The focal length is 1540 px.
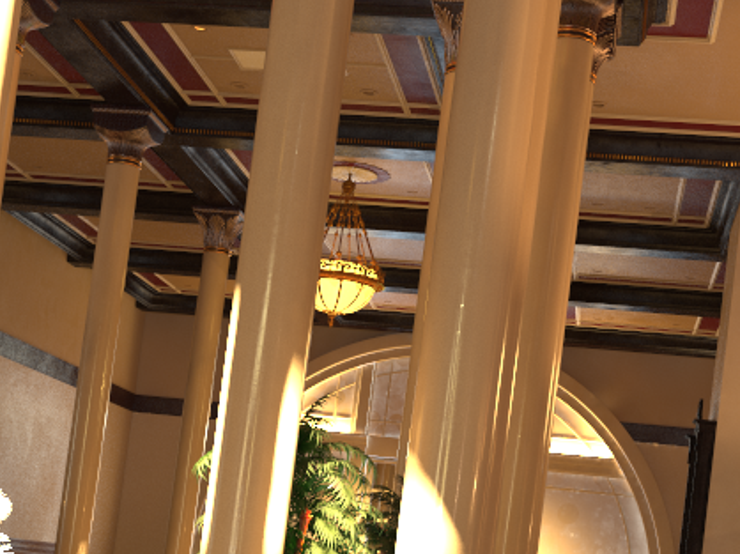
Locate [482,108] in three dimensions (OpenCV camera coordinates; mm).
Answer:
(454, -676, 6504)

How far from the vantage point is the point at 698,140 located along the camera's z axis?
53.4ft

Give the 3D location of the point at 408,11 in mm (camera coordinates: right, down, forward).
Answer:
(285, -2142, 13096)

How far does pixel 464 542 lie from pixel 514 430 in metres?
4.85

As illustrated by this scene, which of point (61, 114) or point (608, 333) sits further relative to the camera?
point (608, 333)

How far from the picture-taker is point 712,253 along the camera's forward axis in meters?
19.9

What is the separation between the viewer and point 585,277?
77.3ft

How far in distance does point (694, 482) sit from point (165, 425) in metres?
14.6

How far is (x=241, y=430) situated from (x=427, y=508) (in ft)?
2.78

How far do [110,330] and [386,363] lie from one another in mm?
12923

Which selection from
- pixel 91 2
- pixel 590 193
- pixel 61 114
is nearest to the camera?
pixel 91 2

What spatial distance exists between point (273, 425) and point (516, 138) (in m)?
1.54

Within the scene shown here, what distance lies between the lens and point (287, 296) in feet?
21.3

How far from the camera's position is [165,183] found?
2060 centimetres

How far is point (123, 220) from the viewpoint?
16.3 metres

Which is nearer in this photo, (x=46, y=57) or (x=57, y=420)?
(x=46, y=57)

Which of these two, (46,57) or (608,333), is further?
(608,333)

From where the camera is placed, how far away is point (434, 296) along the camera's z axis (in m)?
6.42

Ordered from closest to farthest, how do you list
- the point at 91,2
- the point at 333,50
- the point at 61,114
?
the point at 333,50
the point at 91,2
the point at 61,114

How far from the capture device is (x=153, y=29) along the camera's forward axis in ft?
49.1

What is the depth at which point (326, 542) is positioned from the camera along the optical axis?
7.11m

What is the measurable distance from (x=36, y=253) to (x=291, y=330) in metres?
18.2

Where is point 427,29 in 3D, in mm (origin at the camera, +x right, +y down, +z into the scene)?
(455, -2034, 13315)
